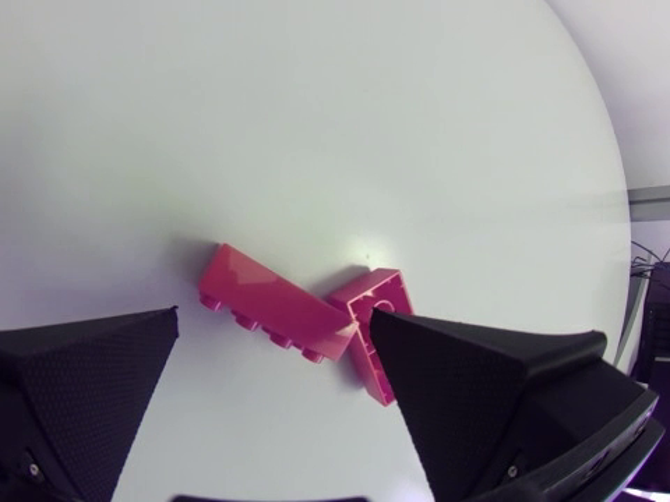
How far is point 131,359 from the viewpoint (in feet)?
0.222

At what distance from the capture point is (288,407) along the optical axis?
0.486 feet

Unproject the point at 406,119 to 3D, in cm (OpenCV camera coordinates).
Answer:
(4.5, -7.7, 17.6)

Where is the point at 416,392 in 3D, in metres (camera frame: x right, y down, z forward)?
(0.025, 0.041, 0.085)

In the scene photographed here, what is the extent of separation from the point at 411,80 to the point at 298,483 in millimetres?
256

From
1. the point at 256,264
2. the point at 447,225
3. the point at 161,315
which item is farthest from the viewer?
the point at 447,225

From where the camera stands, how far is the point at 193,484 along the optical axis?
0.414 ft

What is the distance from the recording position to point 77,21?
0.092m

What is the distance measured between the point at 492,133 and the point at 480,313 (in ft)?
0.438

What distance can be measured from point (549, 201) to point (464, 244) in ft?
0.476

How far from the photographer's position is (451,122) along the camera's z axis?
0.193 metres

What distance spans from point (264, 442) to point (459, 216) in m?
0.175

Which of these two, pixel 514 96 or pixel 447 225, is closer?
pixel 447 225

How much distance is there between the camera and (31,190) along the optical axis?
0.303 ft

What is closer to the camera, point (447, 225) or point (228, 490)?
point (228, 490)

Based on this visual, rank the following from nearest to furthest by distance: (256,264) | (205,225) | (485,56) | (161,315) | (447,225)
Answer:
1. (161,315)
2. (256,264)
3. (205,225)
4. (447,225)
5. (485,56)

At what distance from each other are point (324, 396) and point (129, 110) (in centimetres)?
17.3

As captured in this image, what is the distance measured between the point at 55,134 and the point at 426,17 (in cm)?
25.8

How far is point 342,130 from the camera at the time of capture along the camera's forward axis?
0.157 metres

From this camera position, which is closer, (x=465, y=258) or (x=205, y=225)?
(x=205, y=225)

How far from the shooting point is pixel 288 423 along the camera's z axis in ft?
0.487

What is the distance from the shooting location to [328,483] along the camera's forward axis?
161 mm

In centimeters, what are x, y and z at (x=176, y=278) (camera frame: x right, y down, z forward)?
(-6.8, 1.2, 12.5)
